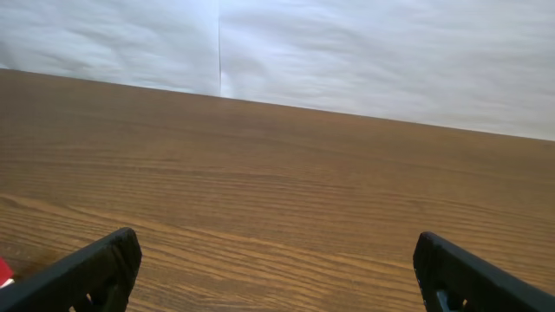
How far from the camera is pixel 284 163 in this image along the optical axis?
1.445 feet

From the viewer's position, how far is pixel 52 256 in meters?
0.27

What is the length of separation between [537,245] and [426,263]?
14.29 inches

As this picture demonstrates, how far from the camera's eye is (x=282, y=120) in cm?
56.7

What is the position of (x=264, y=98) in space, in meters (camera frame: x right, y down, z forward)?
(-0.029, -0.135, 0.629)

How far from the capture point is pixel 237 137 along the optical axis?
0.50m

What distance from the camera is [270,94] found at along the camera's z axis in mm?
623

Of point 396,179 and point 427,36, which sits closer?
point 396,179

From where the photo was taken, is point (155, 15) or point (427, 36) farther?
point (155, 15)

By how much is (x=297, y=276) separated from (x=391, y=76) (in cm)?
44.9

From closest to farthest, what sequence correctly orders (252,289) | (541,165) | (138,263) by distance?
(138,263) < (252,289) < (541,165)

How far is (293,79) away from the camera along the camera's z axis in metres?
0.59

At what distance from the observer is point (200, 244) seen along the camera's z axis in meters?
0.30

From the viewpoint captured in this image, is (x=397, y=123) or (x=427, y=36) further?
(x=397, y=123)

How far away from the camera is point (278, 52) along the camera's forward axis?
0.57 meters

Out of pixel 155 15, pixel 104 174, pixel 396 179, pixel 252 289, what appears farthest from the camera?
pixel 155 15

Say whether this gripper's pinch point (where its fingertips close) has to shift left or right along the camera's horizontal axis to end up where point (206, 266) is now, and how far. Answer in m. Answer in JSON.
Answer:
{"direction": "left", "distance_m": 0.071}

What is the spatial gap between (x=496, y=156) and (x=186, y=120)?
57.2cm

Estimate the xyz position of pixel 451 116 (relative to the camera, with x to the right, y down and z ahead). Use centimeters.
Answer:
(36.0, -8.9, 58.4)

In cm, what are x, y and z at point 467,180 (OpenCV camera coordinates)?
(29.7, 3.4, 43.9)

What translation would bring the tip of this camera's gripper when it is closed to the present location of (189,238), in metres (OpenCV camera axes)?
(-0.096, 0.057, 0.209)

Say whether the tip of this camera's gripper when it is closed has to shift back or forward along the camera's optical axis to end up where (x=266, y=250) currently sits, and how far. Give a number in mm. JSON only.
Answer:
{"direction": "forward", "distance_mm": 202}

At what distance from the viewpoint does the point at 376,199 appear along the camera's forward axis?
1.264ft

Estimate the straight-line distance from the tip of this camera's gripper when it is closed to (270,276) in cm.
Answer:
19.6

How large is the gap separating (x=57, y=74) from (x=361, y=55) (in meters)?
0.71

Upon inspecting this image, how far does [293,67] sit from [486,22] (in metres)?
0.35

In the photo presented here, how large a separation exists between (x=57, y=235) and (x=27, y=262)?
34 millimetres
